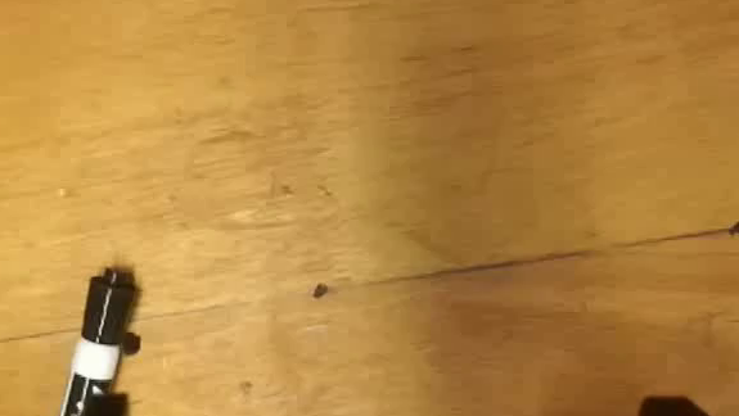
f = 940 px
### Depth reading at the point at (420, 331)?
~35.4 cm

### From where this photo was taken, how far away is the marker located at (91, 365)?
~34.0 cm

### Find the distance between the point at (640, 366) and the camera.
~35.4 cm

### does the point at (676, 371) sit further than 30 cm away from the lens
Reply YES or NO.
YES

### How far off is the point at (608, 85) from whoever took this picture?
~34.9 cm

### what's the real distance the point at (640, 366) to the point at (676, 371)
~1.2 cm

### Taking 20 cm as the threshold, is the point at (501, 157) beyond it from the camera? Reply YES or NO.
YES

